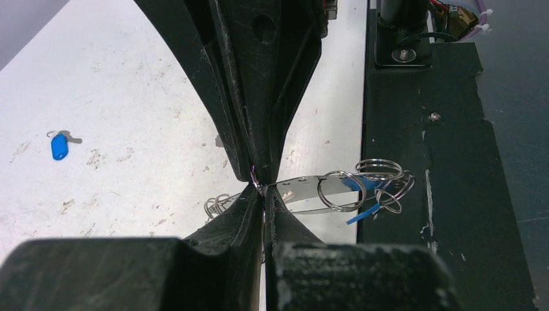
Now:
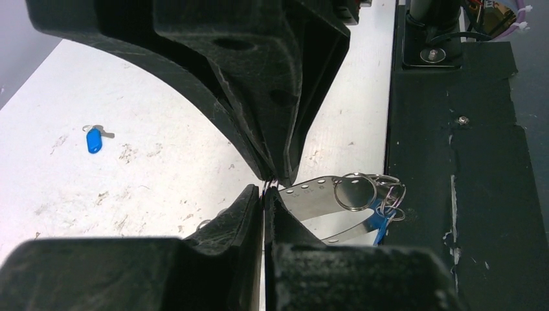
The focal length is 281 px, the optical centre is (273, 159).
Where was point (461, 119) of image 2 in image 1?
[433, 115]
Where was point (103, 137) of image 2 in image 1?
[70, 143]
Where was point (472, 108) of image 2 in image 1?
[442, 105]
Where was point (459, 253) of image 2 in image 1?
[436, 246]
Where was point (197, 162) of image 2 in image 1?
[170, 166]
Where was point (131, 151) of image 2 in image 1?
[99, 156]
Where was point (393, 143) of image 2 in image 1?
[368, 141]
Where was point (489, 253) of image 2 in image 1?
[465, 244]
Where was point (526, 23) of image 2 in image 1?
[488, 25]
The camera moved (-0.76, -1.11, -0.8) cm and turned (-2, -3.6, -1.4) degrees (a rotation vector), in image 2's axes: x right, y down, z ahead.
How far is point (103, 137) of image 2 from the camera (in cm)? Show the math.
Match in image 1: (70, 143)
Lens distortion: small
Without the rotation = (70, 143) rotated by (2, 3.6, 1.4) degrees = (96, 129)
Parallax in y = 129 - 137 = -8 px, too small to triangulate
Estimated depth ≈ 43.5 cm
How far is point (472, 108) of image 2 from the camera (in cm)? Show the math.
Match in image 1: (442, 105)
Lens distortion: small
Without the rotation = (442, 105) rotated by (2, 3.6, 1.4) degrees = (470, 97)
Parallax in y = 97 - 108 = -11 px
Pixels from centre = 97 - 159 = -62 px
Depth = (focal length · move down - pixels from centre · move ahead) / parallax = (281 · (-1.11) - (-62) · (-0.8)) / (-11) = (-311.91 - 49.6) / (-11) = -361.51 / (-11) = 32.9 cm
